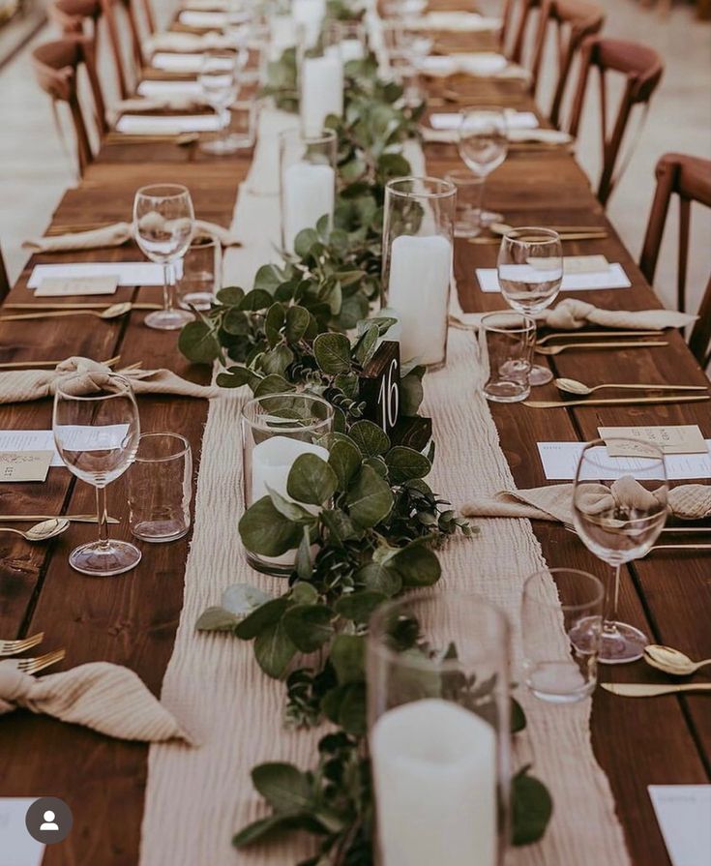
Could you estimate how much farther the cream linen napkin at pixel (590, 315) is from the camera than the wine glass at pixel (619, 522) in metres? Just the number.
0.72

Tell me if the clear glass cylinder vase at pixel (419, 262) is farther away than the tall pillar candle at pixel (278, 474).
Yes.

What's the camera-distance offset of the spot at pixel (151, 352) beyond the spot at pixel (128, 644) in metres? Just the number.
0.61

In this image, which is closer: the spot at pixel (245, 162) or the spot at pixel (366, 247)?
spot at pixel (366, 247)

